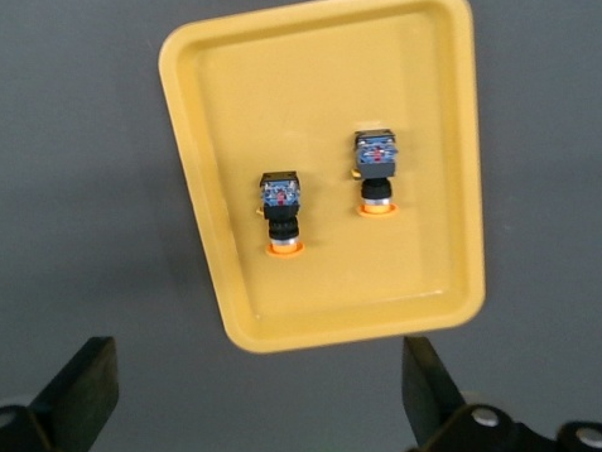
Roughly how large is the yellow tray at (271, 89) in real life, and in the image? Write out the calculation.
Actual span ≈ 33.7 cm
Edge pixels: (308, 2), (364, 337)
Span in the image = √((364 - 308)² + (337 - 2)²) = 340 px
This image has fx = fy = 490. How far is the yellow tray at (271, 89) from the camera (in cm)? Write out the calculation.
Depth = focal length · actual span / span in the image = 490 · 33.7 / 340 = 48.6 cm
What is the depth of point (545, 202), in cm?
48.8
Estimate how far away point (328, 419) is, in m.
0.582
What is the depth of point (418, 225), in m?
0.497
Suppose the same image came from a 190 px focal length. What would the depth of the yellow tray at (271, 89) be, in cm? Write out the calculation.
Depth = focal length · actual span / span in the image = 190 · 33.7 / 340 = 18.8 cm
